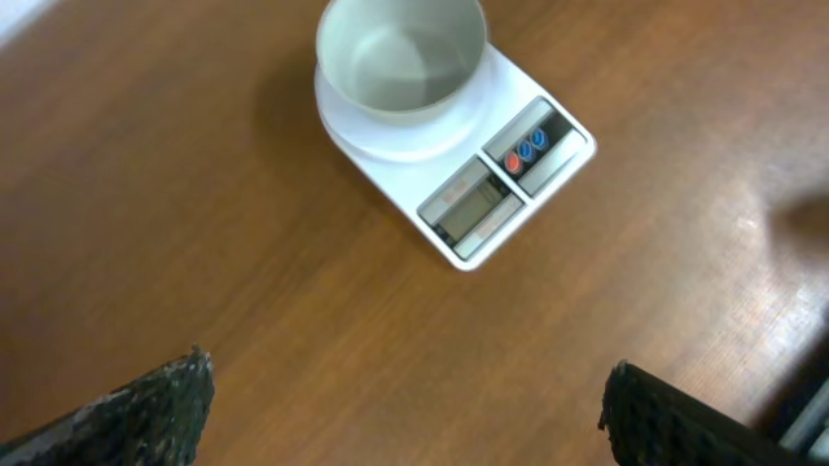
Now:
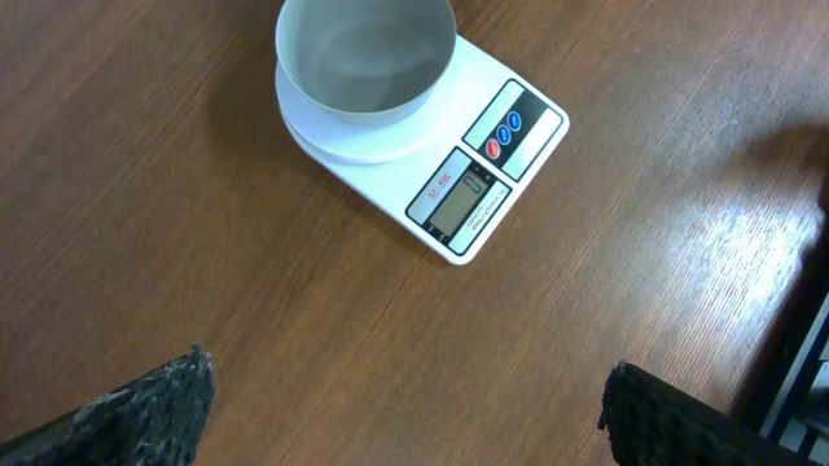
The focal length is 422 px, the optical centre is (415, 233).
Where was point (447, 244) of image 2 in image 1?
[454, 248]
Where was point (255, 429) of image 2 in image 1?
[249, 393]
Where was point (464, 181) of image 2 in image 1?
[478, 190]
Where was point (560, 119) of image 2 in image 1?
[584, 143]
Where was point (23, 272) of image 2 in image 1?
[77, 218]
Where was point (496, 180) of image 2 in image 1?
[510, 193]
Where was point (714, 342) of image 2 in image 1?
[713, 389]
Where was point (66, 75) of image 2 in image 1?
[140, 50]
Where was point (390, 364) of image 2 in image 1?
[382, 355]
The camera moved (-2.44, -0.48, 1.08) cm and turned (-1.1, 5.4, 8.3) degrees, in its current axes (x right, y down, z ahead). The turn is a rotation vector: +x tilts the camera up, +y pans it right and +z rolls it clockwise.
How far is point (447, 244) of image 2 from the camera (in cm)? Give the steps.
Match in image 1: (454, 248)
Lens distortion: small
Without the rotation = (454, 248) rotated by (1.1, -5.4, -8.3) degrees = (415, 237)
Shift in x = 415 - 447 = -32 px
Pixels from centre = 415 - 415 = 0 px
Depth = (focal length × move right - pixels from centre × move ahead) / shift = (422 × (-2.44) - 0 × 1.08) / (-32) = (-1029.68 - 0) / (-32) = -1029.68 / (-32) = 32.2 cm
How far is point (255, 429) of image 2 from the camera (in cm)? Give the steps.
Match in image 1: (249, 393)
Lens distortion: small
Without the rotation = (249, 393) rotated by (1.1, -5.4, -8.3) degrees = (228, 416)
Shift in x = 228 - 255 = -27 px
Pixels from centre = 228 - 415 = -187 px
Depth = (focal length × move right - pixels from centre × move ahead) / shift = (422 × (-2.44) - (-187) × 1.08) / (-27) = (-1029.68 - (-201.96)) / (-27) = -827.72 / (-27) = 30.7 cm
